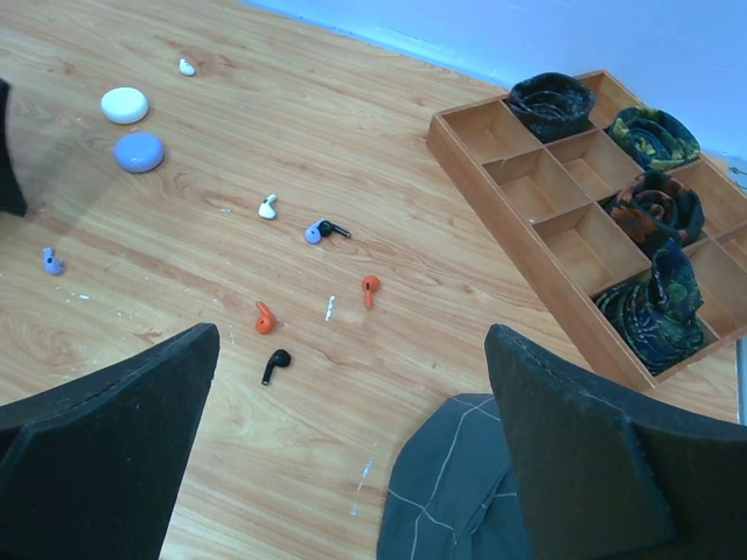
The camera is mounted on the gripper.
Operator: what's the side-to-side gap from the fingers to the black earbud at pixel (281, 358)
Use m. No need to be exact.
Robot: left by 0.07 meters
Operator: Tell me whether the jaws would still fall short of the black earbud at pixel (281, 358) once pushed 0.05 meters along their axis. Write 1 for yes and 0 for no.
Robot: 1
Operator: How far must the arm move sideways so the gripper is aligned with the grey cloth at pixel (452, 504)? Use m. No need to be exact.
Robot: right by 0.06 meters
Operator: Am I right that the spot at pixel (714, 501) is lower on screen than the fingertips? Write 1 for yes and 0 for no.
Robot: 1
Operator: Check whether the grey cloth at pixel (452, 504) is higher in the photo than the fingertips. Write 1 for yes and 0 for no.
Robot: 0
